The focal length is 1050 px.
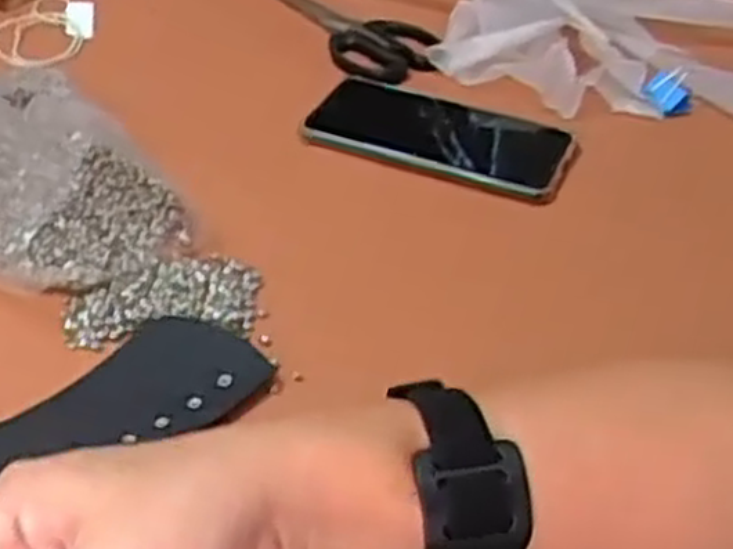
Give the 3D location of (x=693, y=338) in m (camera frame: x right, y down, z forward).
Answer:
(0.229, 0.045, 0.735)

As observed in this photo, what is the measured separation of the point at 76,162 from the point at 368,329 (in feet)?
0.829

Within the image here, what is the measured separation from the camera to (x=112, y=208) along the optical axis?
55.6 cm

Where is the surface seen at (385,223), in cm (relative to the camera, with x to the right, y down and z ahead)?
(1.3, -3.4, 70.3)

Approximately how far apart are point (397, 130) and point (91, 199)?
202 mm

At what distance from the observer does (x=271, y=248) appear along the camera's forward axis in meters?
0.704

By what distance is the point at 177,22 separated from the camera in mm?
741

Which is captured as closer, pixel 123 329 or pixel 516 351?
pixel 123 329

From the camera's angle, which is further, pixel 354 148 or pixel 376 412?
pixel 354 148

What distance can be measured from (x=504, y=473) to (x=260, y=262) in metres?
0.396

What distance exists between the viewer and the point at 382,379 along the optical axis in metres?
0.741

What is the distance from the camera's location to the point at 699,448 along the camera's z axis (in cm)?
36.3

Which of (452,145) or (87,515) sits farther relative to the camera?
(452,145)

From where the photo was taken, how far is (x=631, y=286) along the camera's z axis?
0.726 meters

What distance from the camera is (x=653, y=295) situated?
0.728 m

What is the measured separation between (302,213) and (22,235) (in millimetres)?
211

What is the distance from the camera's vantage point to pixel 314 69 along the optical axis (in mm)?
730

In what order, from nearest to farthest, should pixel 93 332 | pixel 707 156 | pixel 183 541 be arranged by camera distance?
1. pixel 183 541
2. pixel 93 332
3. pixel 707 156

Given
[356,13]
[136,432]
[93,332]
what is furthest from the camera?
[356,13]

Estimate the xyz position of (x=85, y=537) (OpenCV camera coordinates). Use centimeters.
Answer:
(-8.0, 7.4, 29.8)

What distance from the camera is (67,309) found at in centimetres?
50.3

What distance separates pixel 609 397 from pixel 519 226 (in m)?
0.341

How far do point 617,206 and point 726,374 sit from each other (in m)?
0.323
